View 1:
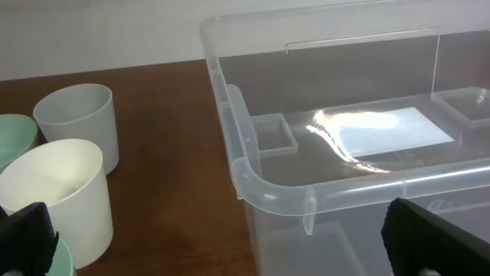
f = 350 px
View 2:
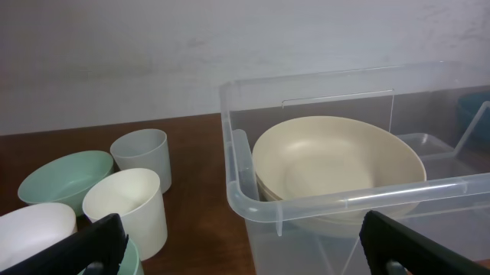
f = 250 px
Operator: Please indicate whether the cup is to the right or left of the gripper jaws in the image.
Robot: left
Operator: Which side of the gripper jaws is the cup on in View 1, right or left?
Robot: left
